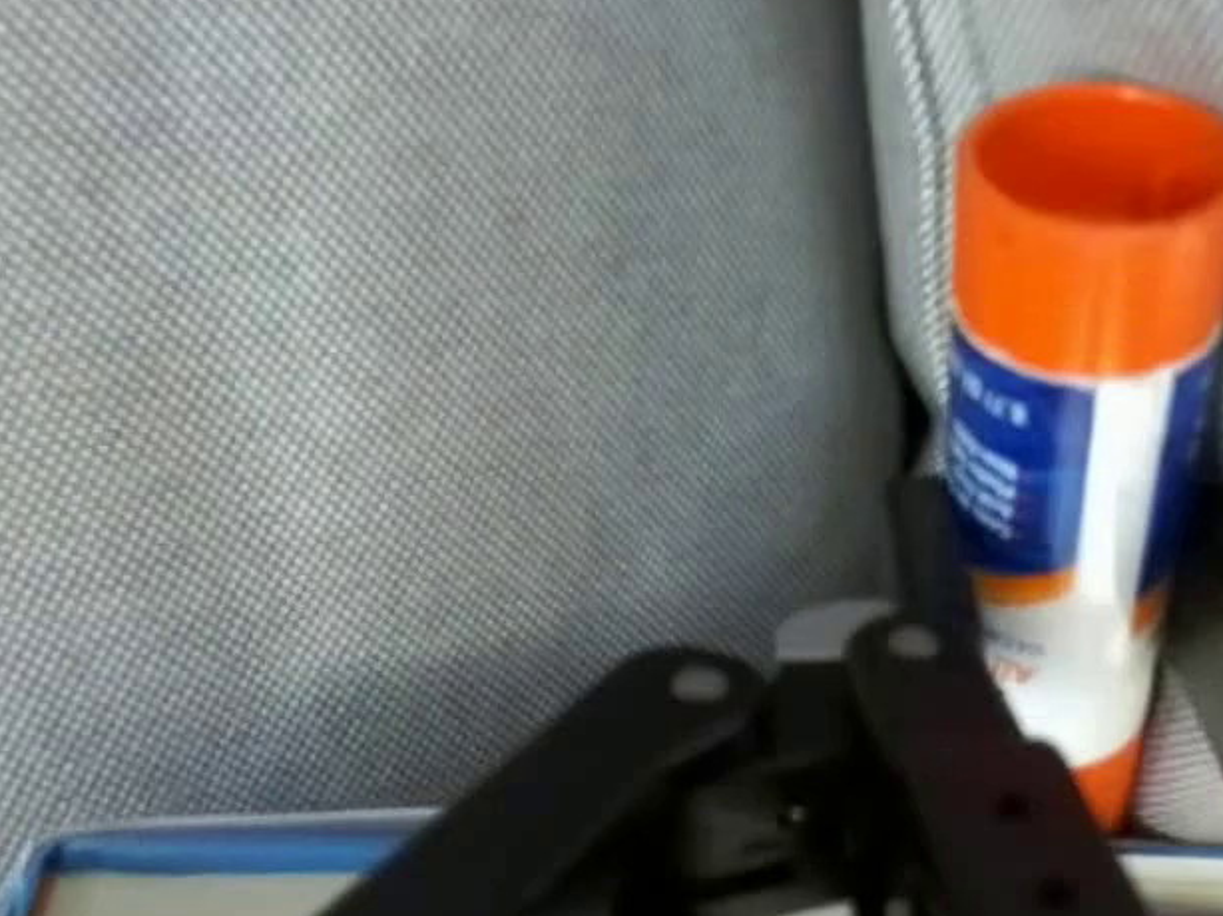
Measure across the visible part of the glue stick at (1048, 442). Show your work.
Real size ≈ 2.6 cm
Edge pixels: (942, 421), (1198, 472)
Apparent size = √((1198 - 942)² + (472 - 421)²) = 261 px
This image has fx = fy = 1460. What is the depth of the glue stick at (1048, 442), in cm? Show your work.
Depth = focal length × real size / apparent size = 1460 × 2.6 / 261 = 14.5 cm
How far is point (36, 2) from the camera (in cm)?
14.1
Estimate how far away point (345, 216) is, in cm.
16.4
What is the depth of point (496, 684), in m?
0.196
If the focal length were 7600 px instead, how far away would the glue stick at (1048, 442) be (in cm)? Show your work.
Depth = focal length × real size / apparent size = 7600 × 2.6 / 261 = 75.7 cm
